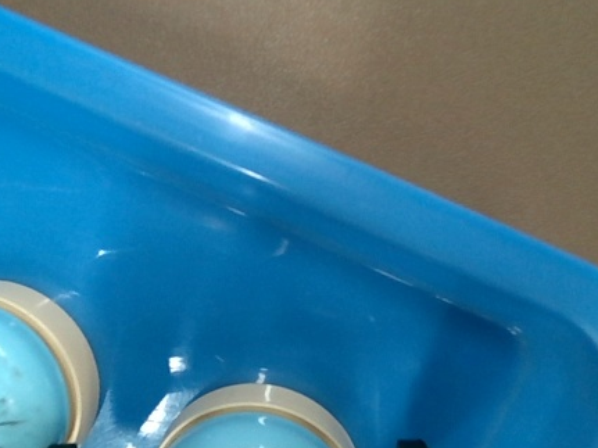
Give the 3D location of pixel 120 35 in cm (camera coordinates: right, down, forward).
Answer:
(-5.2, -5.4, 15.5)

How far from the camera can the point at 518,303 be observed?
132 millimetres

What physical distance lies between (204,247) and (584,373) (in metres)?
0.106

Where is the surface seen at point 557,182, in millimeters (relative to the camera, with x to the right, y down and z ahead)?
(73, -12, 156)

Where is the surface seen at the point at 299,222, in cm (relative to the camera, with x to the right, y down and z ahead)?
(0.0, 0.0, 14.9)

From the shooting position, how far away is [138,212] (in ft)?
0.513

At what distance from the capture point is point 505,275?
127mm

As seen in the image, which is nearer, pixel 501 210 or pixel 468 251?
pixel 468 251

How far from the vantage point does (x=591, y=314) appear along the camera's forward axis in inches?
5.00

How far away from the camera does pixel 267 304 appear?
0.519 feet

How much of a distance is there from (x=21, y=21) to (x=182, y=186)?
57mm

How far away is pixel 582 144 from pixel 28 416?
0.549 ft

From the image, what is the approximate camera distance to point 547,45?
15.2cm

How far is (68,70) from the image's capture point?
126 millimetres

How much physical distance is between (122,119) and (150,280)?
0.171 feet

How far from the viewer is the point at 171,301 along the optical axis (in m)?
0.159

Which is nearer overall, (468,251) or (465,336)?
(468,251)

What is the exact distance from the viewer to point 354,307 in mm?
157

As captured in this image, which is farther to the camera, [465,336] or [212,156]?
[465,336]

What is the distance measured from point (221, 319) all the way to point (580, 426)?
100 millimetres

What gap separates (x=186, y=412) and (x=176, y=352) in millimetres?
18
